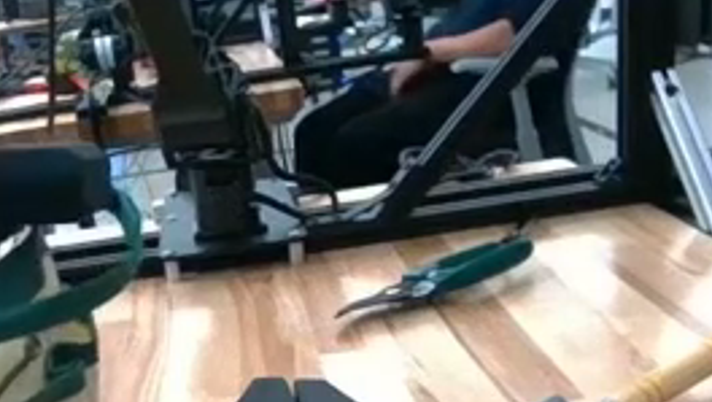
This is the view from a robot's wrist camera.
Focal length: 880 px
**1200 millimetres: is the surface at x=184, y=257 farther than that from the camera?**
No.

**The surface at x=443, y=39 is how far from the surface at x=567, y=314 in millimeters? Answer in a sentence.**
Taking depth into account, the surface at x=567, y=314 and the surface at x=443, y=39 are 1501 millimetres apart.

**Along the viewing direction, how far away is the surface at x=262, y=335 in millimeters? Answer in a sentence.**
The distance between the lens and the surface at x=262, y=335 is 633 millimetres.

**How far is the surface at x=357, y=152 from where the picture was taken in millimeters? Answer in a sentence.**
The camera is separated from the surface at x=357, y=152 by 2044 millimetres.

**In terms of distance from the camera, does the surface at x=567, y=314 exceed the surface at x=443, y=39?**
No.

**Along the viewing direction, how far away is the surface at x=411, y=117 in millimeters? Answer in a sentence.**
The distance between the lens and the surface at x=411, y=117 is 2032 millimetres.

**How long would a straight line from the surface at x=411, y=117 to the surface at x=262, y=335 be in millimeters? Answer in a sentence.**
A string stretched from the surface at x=411, y=117 to the surface at x=262, y=335 would measure 1439 millimetres.

